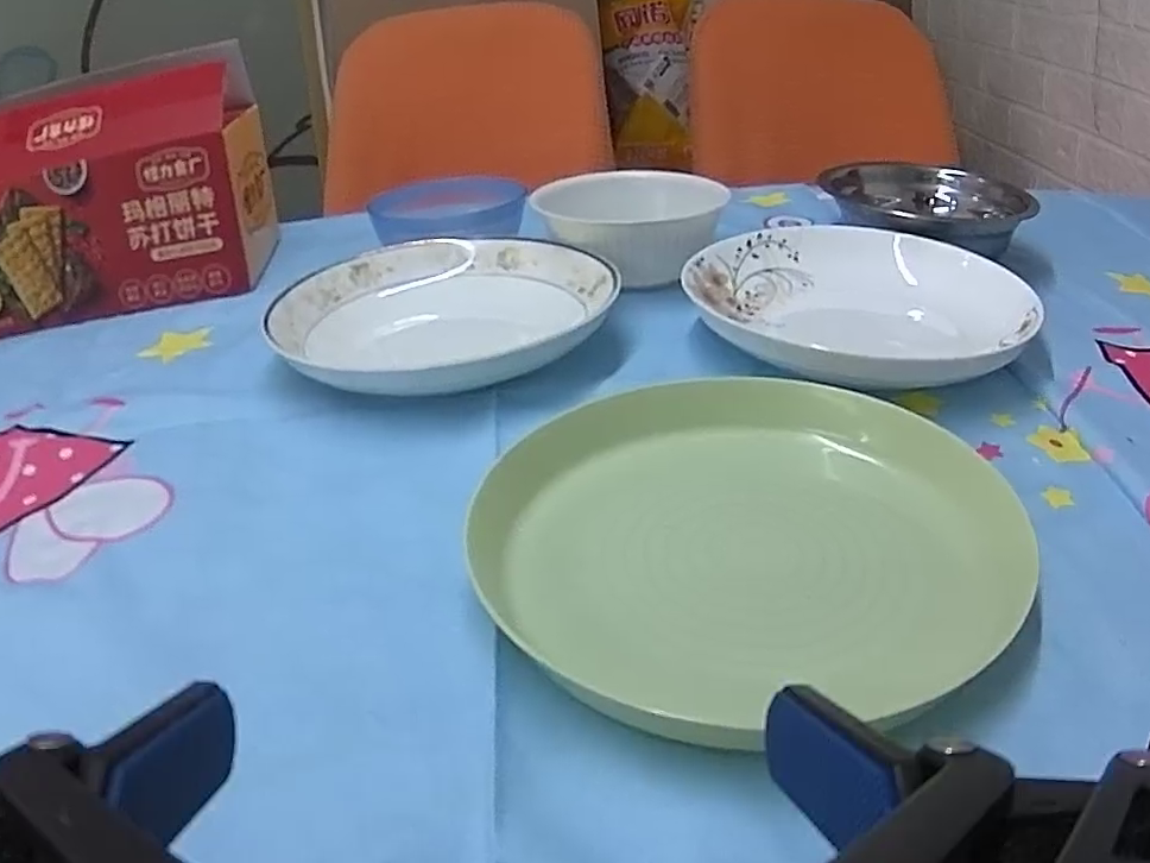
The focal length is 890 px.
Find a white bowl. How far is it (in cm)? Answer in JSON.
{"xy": [674, 222], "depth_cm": 43.8}
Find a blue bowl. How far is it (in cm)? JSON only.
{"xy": [501, 216], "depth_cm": 50.1}
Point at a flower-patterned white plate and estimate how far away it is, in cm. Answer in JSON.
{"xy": [416, 319], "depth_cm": 46.0}
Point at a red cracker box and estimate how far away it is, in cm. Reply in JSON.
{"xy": [100, 195], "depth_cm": 49.2}
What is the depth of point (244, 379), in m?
0.423
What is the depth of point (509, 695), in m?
0.233
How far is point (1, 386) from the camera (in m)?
0.456
